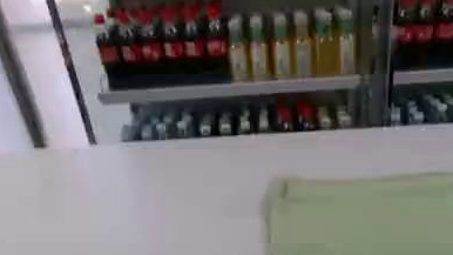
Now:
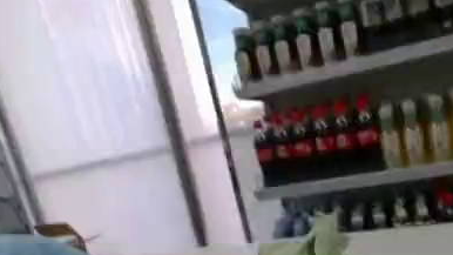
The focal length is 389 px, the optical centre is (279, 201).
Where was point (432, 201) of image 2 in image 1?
[273, 115]
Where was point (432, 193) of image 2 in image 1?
[274, 108]
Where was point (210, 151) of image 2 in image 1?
[42, 42]
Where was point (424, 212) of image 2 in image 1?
[265, 124]
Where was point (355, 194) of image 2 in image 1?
[202, 104]
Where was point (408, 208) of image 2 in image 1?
[252, 120]
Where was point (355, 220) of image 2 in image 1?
[203, 129]
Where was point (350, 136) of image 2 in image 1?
[199, 45]
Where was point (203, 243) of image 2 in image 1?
[41, 144]
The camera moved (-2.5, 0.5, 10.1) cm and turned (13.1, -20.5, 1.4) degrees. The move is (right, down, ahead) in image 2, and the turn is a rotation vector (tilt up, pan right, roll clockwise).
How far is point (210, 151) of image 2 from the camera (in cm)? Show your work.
In image 1: (42, 42)
Lens distortion: small
Corrected for the turn = (42, 42) rotated by (-13.1, 20.5, -1.4) degrees = (210, 156)
Parallax in y = 156 - 151 = 5 px, too small to triangulate
Estimated depth ≈ 211.8 cm
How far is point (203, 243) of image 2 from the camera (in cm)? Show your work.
In image 1: (41, 144)
Lens distortion: small
Corrected for the turn = (41, 144) rotated by (-13.1, 20.5, -1.4) degrees = (205, 239)
Parallax in y = 239 - 243 = -4 px, too small to triangulate
Estimated depth ≈ 225.2 cm
